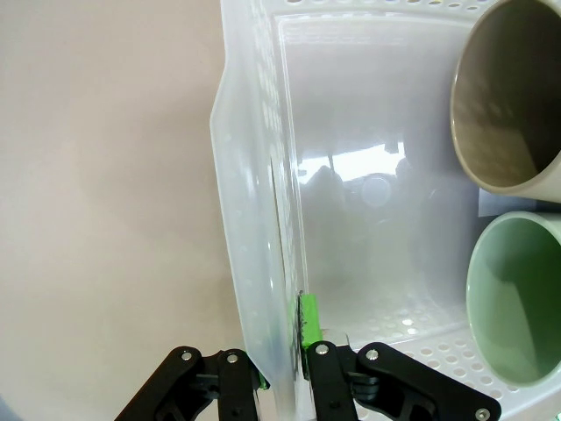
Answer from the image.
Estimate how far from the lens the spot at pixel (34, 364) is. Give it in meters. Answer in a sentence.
The estimated depth of the spot at pixel (34, 364) from the camera is 0.227 m.
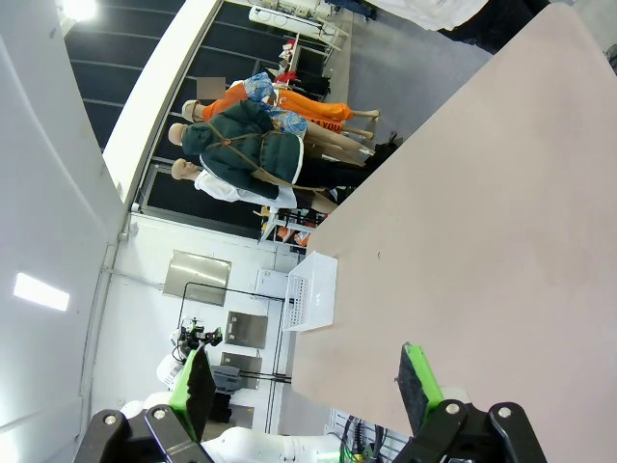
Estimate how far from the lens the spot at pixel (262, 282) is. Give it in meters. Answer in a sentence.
The estimated depth of the spot at pixel (262, 282) from the camera is 4.358 m.
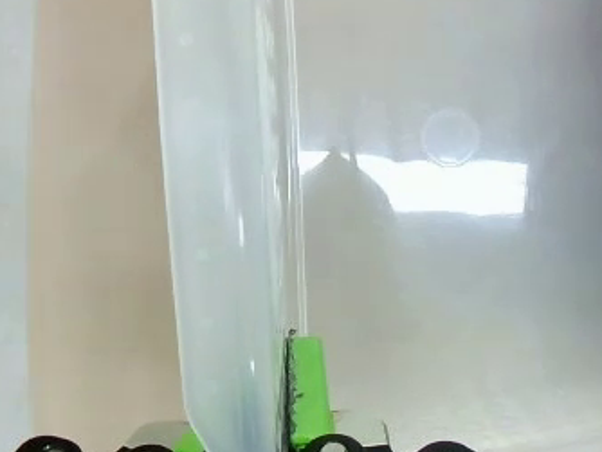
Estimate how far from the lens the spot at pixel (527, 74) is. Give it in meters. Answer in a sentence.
The estimated depth of the spot at pixel (527, 74) from the camera is 0.198 m.
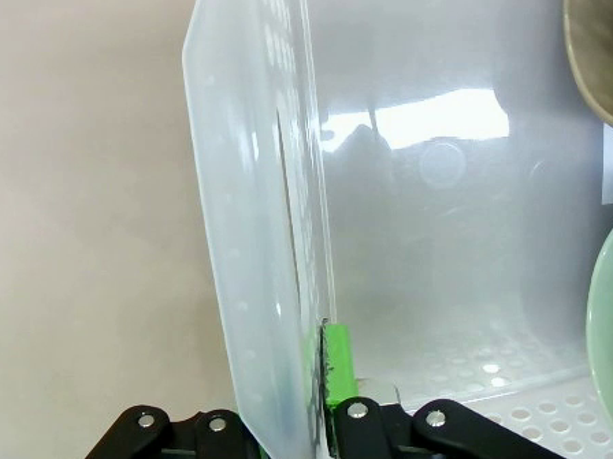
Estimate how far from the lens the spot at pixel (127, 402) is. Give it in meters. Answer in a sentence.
The estimated depth of the spot at pixel (127, 402) from the camera is 0.200 m.
